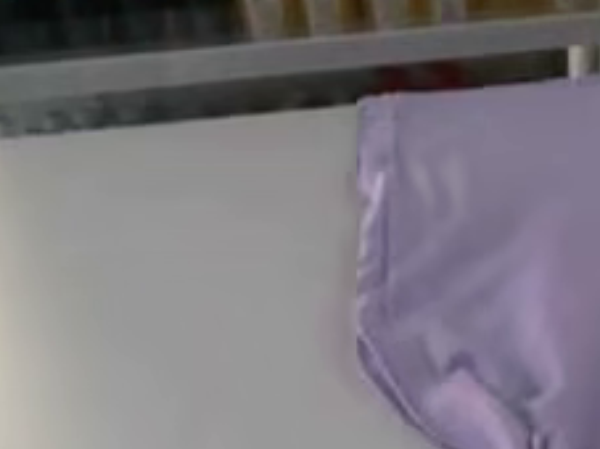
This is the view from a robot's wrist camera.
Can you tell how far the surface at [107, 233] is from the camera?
427 mm.
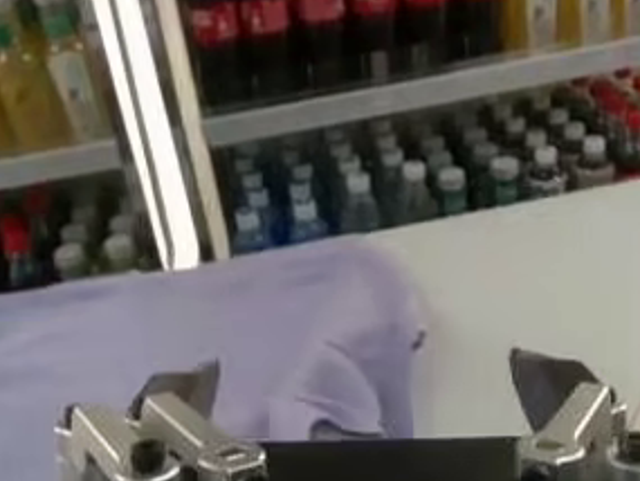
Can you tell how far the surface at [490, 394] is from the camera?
346 mm.
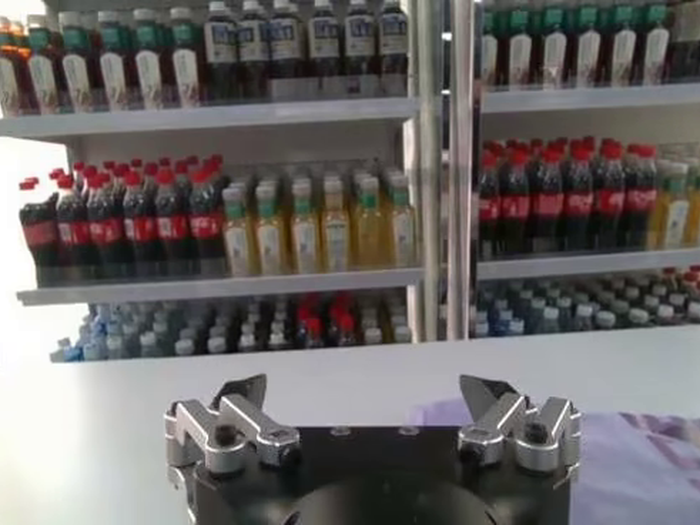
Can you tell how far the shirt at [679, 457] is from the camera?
307 mm.
